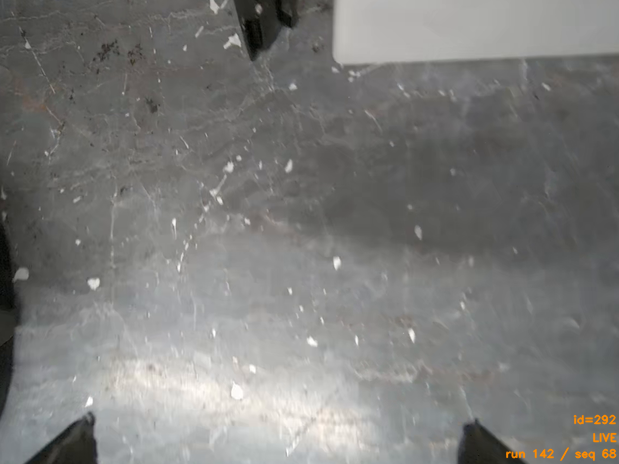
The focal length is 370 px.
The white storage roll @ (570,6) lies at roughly 17.2 centimeters from the camera.
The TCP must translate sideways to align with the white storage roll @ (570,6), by 13.2 centimeters right.
